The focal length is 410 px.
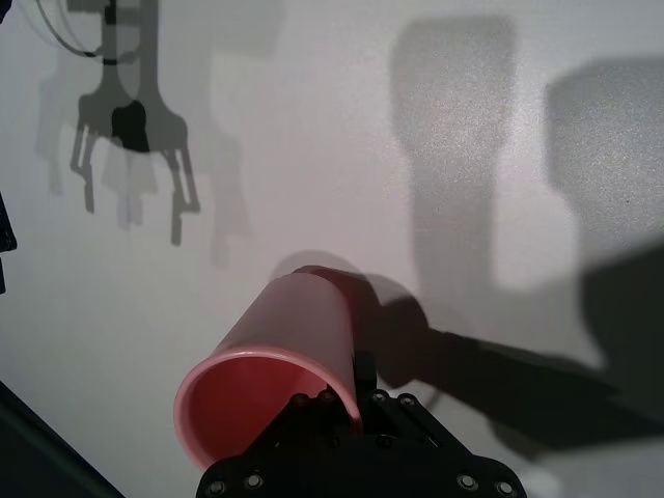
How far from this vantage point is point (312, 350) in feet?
0.459

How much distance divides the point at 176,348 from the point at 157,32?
205 mm

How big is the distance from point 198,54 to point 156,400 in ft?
0.842

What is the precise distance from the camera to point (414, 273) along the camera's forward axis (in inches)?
7.81

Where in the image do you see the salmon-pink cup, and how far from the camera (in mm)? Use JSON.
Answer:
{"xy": [275, 348], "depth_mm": 134}

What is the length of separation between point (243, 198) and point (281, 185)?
0.090ft

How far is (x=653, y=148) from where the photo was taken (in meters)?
0.145

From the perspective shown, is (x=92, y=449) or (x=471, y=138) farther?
(x=92, y=449)

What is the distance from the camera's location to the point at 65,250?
32.0 cm

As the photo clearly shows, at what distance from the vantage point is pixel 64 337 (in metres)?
0.355

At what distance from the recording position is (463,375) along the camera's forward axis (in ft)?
0.660

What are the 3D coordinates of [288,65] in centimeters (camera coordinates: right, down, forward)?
(-1.9, -8.9, 19.9)

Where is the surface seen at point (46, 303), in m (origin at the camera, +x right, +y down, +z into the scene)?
(-0.248, 0.048, 0.354)

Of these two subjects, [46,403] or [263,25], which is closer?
[263,25]

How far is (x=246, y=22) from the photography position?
20.2 cm

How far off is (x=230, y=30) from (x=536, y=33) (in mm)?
143

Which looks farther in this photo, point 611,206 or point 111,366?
point 111,366

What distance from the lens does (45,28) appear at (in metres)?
0.265
